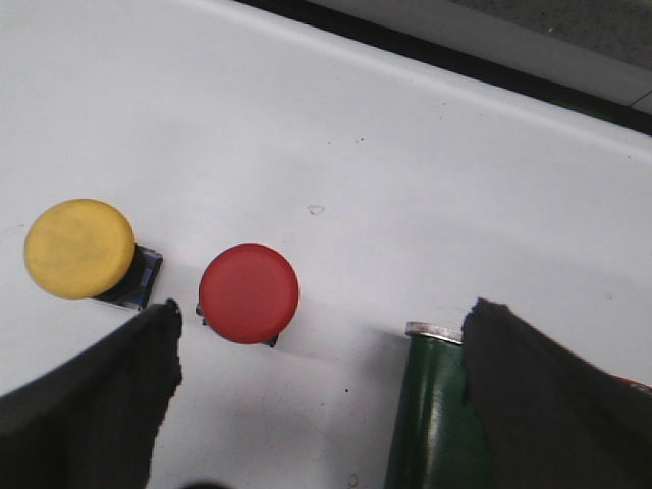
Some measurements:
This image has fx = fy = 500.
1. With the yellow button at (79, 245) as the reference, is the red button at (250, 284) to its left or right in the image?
right
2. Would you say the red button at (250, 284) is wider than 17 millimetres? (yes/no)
Yes
